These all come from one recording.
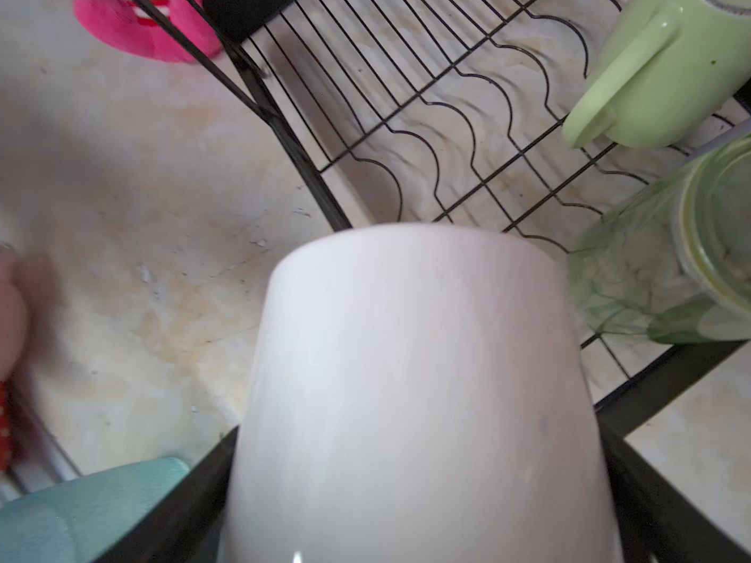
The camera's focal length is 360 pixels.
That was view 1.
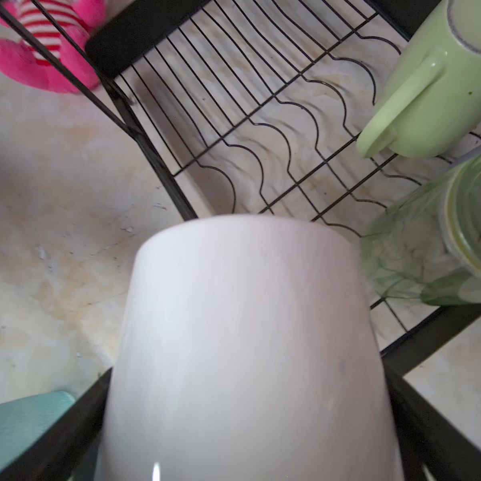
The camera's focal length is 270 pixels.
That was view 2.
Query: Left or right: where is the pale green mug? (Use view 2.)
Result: Right
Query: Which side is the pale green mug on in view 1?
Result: Right
